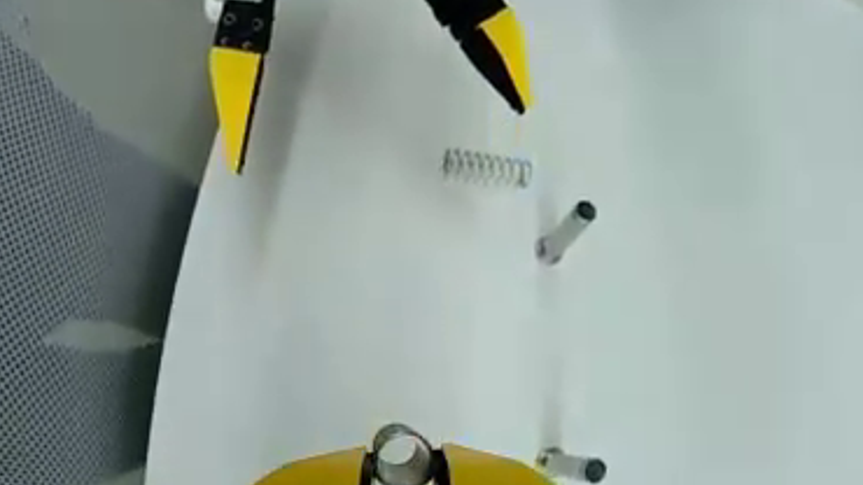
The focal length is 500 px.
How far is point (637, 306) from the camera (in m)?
0.266
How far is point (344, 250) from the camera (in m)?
0.274
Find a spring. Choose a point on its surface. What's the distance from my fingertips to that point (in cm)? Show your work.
Where the fingertips would meet: at (402, 462), depth ≈ 12.5 cm
Spring: at (483, 169), depth ≈ 29.5 cm
Forward = object depth − fingertip depth = 29.5 − 12.5 = 17.0 cm
Right of the fingertips ≈ 5.5 cm
Down from the fingertips ≈ -10.3 cm
Straight-line distance = √(forward² + right² + down²) = √(17.0² + 5.5² + (-10.3)²) = 20.6 cm
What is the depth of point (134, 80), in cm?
26.3
